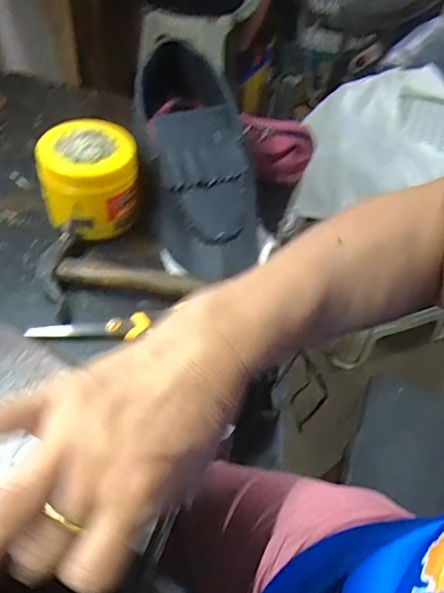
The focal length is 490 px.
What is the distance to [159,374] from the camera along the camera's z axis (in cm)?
23.0

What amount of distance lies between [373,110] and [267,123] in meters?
0.492

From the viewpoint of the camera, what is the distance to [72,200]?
1.588ft

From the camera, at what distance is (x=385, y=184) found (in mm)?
1052

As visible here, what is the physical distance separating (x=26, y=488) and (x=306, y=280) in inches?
6.79

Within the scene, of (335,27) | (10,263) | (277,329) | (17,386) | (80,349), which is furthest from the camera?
(335,27)

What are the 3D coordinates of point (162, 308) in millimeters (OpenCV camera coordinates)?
(-55, 11, 457)

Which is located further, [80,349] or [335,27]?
[335,27]

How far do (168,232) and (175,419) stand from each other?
0.325 meters

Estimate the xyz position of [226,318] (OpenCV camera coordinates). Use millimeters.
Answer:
(2, 12, 252)

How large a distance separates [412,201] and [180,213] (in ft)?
0.829

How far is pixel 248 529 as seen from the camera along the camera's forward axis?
0.472 metres

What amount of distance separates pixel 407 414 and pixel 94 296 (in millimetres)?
452

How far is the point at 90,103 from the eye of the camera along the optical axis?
716mm

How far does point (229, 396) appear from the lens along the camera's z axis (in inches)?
9.43

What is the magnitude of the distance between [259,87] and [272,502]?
190.3cm

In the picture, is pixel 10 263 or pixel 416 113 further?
pixel 416 113

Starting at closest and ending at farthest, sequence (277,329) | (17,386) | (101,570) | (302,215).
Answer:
(101,570), (277,329), (17,386), (302,215)

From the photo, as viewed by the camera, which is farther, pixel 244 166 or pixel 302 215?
pixel 302 215

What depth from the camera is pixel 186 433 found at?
21.8cm

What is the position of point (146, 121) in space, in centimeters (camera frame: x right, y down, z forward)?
(-7.8, -18.1, 50.5)

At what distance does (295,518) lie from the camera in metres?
0.467

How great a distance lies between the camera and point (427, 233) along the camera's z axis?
300mm
